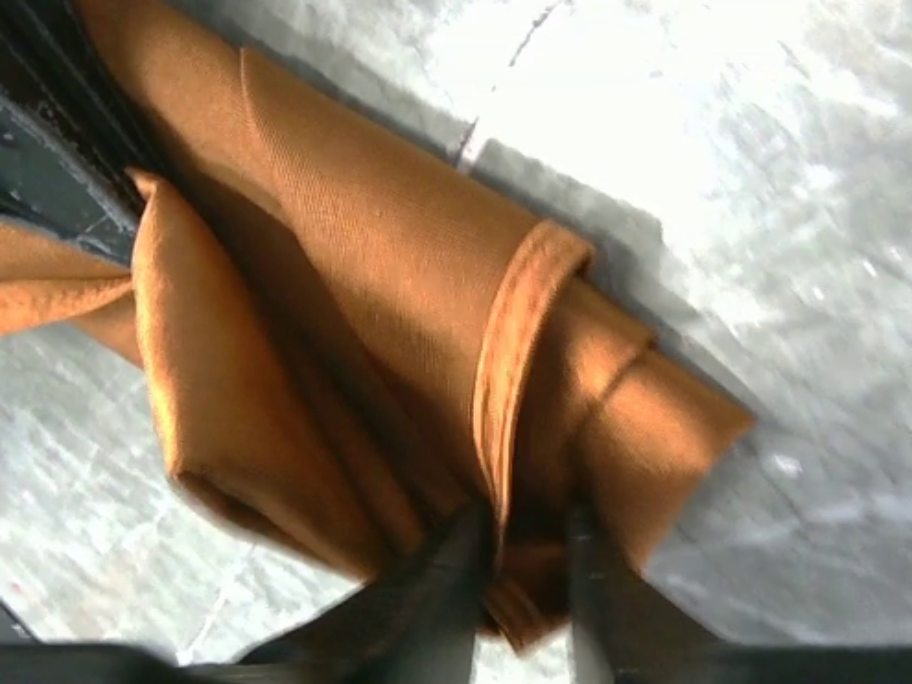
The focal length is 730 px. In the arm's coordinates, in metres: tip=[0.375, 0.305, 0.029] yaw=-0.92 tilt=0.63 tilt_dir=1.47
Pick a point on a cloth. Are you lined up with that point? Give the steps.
Cloth: pixel (369, 342)
Spot straight below the gripper: (522, 524)
Error right in the image: about -0.025 m
Error up in the image: about 0.039 m
Image right, in the arm's axes = (cos(yaw), sin(yaw)) = (cos(-0.92), sin(-0.92)) = (0.606, -0.796)
Image up, in the arm's axes = (-sin(yaw), cos(yaw)) = (0.796, 0.606)
Move = error right * image right + error up * image up = -0.025 * (0.606, -0.796) + 0.039 * (0.796, 0.606) = (0.016, 0.044) m
New position = tip + move = (0.375, 0.305) + (0.016, 0.044) = (0.391, 0.349) m
Length of the move = sqrt(0.016^2 + 0.044^2) = 0.047 m
Lined up (within 0.02 m)? 0.047 >= 0.02, so no
